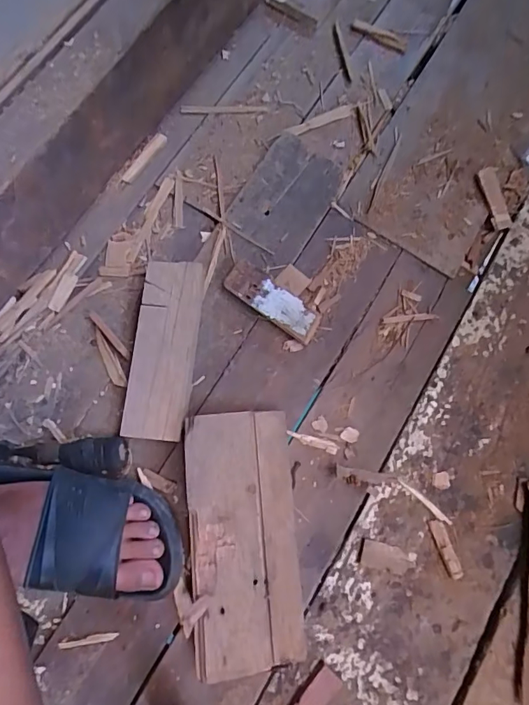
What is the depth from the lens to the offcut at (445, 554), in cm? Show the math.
Opposite edges: (434, 520), (459, 579)
Actual size across the view ≈ 7.1 cm
Size in pixels = √((459 − 434)² + (579 − 520)²) = 64 px
Focal length ≈ 460 px
Depth = focal length × actual size ÷ size in pixels = 460 × 7.1 ÷ 64 = 51.0 cm
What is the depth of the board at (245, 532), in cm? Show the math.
Opposite edges: (233, 413), (252, 675)
Actual size across the view ≈ 26.1 cm
Size in pixels = √((252 − 233)² + (675 − 413)²) = 263 px
Depth = focal length × actual size ÷ size in pixels = 460 × 26.1 ÷ 263 = 45.7 cm
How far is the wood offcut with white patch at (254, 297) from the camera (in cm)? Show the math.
Opposite edges: (233, 266), (318, 326)
Actual size across the view ≈ 12.4 cm
Size in pixels = √((318 − 233)² + (326 − 266)²) = 104 px
Depth = focal length × actual size ÷ size in pixels = 460 × 12.4 ÷ 104 = 54.8 cm
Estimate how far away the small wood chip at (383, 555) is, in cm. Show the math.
Opposite edges: (360, 551), (414, 565)
Actual size across the view ≈ 6.1 cm
Size in pixels = √((414 − 360)² + (565 − 551)²) = 56 px
Depth = focal length × actual size ÷ size in pixels = 460 × 6.1 ÷ 56 = 50.1 cm
